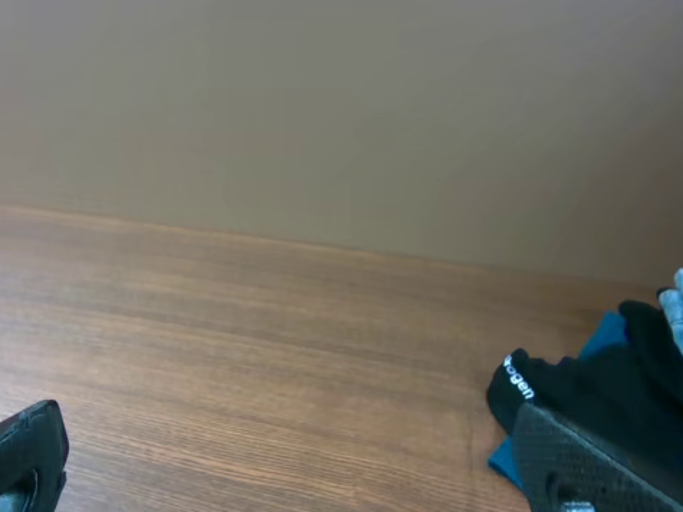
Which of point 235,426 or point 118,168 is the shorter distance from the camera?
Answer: Point 235,426.
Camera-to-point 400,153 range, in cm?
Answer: 57.4 cm.
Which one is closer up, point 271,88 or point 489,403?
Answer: Point 489,403.
